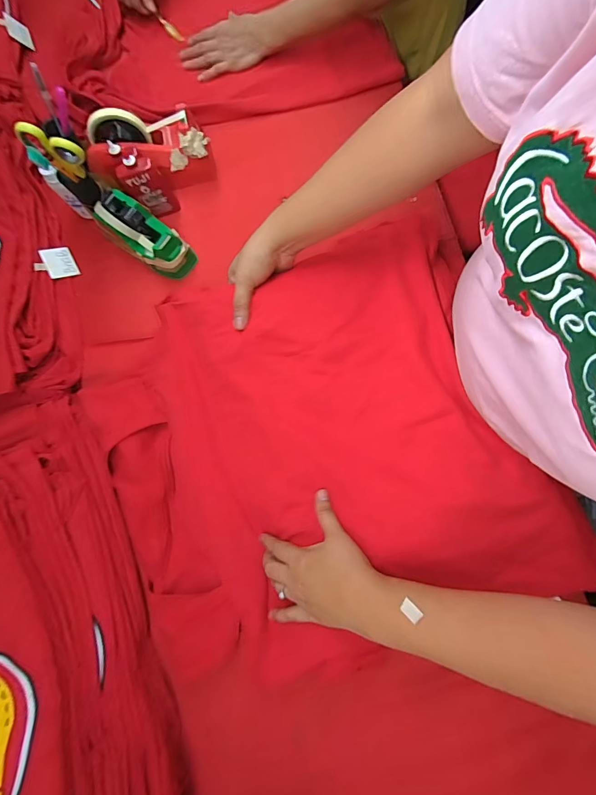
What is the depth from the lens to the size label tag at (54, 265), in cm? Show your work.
Opposite edges: (34, 268), (79, 269)
True size parallel to the image plane: about 7.8 cm
Size in the image = sqrt((79 - 34)^2 + (269 - 268)^2) = 45 px
Focal length: about 360 px
Depth = focal length * true size / size in the image = 360 * 7.8 / 45 = 62.4 cm
